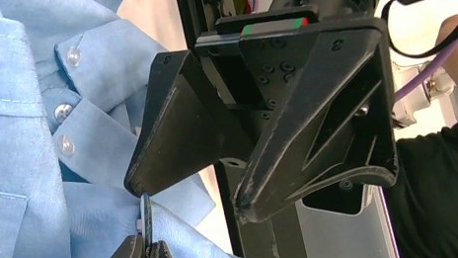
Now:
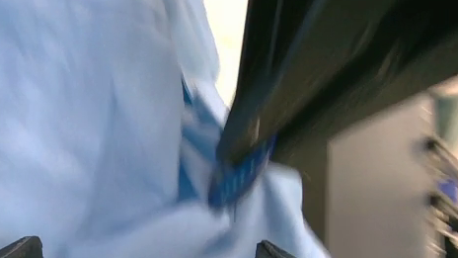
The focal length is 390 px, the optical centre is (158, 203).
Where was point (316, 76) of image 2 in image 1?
moved
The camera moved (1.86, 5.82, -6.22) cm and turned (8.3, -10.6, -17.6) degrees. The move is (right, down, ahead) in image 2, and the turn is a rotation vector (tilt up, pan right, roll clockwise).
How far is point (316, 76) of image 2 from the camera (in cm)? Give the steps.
Match in image 1: it moved, so can't triangulate
Estimated depth ≈ 11.4 cm
